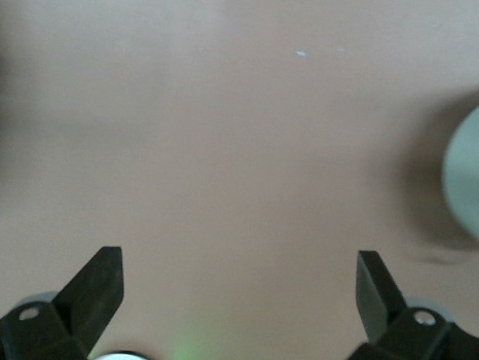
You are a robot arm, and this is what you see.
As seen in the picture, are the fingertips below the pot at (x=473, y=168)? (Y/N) Y.
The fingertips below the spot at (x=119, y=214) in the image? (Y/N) Y.
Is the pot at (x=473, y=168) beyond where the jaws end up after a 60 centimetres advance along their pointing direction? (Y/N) N
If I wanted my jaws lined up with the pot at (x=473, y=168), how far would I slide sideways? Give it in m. My estimate is 0.267 metres to the right.
